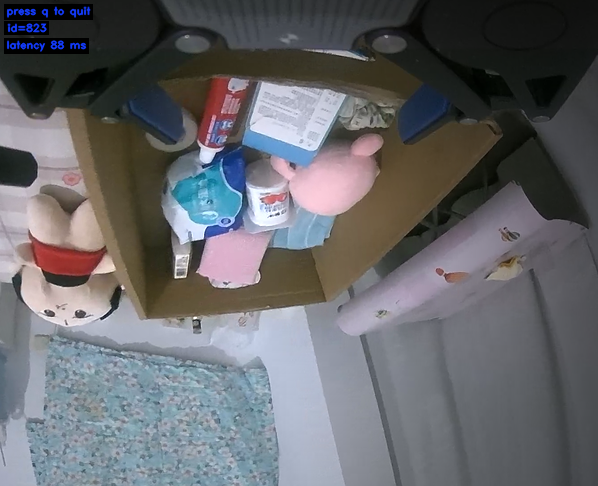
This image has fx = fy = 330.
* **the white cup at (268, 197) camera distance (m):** 0.336
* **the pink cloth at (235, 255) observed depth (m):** 0.432
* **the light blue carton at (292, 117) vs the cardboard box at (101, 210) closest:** cardboard box
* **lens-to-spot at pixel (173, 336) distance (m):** 1.681
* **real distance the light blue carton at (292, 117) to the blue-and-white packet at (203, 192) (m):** 0.115
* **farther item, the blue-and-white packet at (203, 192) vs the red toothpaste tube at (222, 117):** blue-and-white packet
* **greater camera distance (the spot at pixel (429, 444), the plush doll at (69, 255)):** spot at pixel (429, 444)
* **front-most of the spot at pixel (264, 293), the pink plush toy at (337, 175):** pink plush toy at (337, 175)
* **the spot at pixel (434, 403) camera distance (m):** 1.264
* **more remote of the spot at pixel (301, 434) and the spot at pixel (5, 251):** spot at pixel (301, 434)
